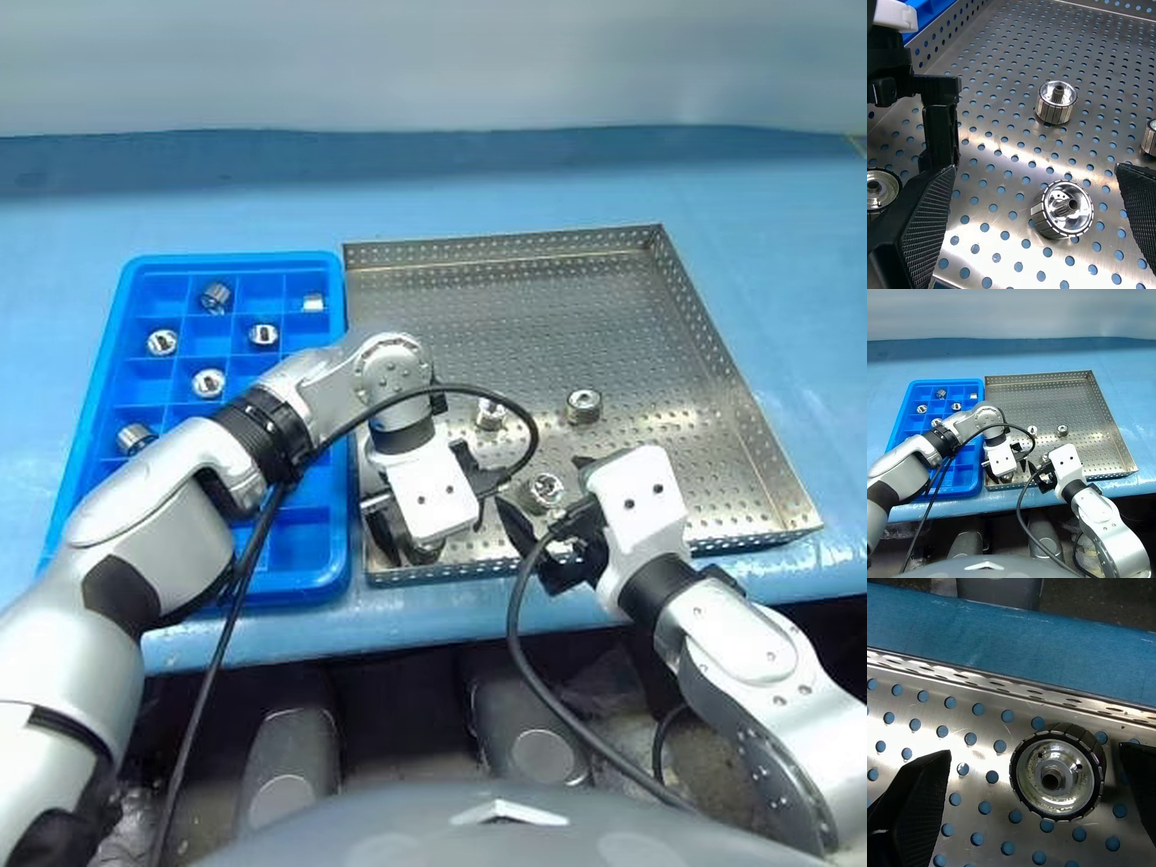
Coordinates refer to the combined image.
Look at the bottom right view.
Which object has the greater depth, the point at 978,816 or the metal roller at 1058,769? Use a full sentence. Checking the point at 978,816 against the metal roller at 1058,769, the farther from the camera turns out to be the point at 978,816.
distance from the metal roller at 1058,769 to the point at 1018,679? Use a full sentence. The Euclidean distance from the metal roller at 1058,769 to the point at 1018,679 measures 38 millimetres.
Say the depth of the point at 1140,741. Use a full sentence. In this image, the depth of the point at 1140,741 is roughly 105 millimetres.
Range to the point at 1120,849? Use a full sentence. From the lens, the point at 1120,849 is about 107 millimetres away.
